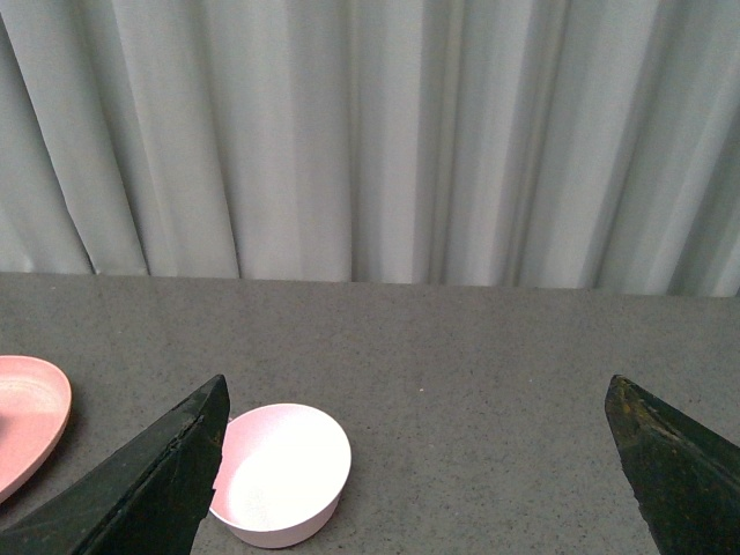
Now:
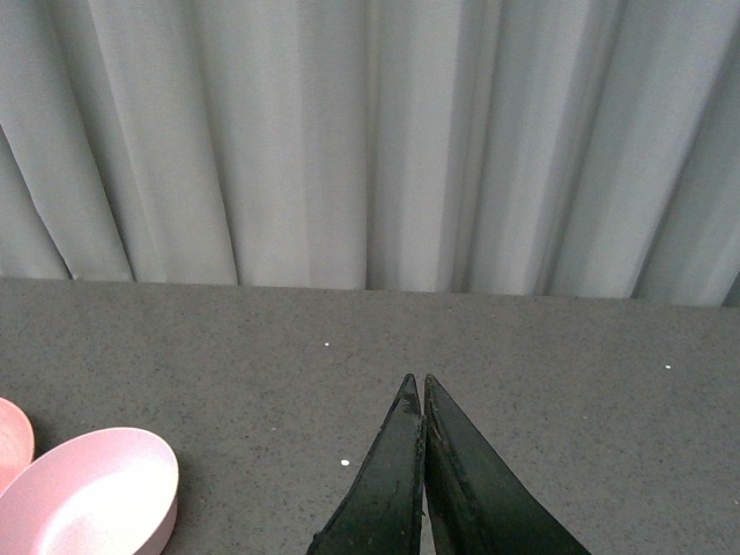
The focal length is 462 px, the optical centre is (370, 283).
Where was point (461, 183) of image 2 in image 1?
[431, 187]
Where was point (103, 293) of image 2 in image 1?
[122, 284]
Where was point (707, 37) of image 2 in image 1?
[626, 65]
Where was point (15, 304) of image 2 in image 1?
[46, 293]
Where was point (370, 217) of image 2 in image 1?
[354, 218]
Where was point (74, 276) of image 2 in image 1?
[97, 271]
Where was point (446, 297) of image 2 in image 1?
[421, 288]
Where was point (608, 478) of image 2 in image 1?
[543, 424]
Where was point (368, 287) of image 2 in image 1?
[353, 279]
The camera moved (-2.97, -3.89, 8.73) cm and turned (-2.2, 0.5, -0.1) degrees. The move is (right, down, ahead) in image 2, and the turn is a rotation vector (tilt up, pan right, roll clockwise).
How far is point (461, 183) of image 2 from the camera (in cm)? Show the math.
In image 1: (431, 187)
Lens distortion: small
Without the rotation = (431, 187) rotated by (2.2, -0.5, 0.1) degrees = (428, 169)
Shift in x = 428 - 461 = -33 px
Pixels from centre = 428 - 370 = 58 px
Depth = (focal length * move right - pixels from centre * move ahead) / shift = (462 * (-2.97) - 58 * 8.73) / (-33) = (-1372.14 - 506.34) / (-33) = -1878.48 / (-33) = 56.9 cm
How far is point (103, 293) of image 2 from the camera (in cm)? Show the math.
In image 1: (122, 284)
Lens distortion: small
Without the rotation = (122, 284) rotated by (2.2, -0.5, 0.1) degrees = (117, 266)
Shift in y = 266 - 293 = -27 px
Pixels from centre = 266 - 283 = -17 px
Depth = (focal length * move down - pixels from centre * move ahead) / shift = (462 * (-3.89) - (-17) * 8.73) / (-27) = (-1797.18 - (-148.41)) / (-27) = -1648.77 / (-27) = 61.1 cm
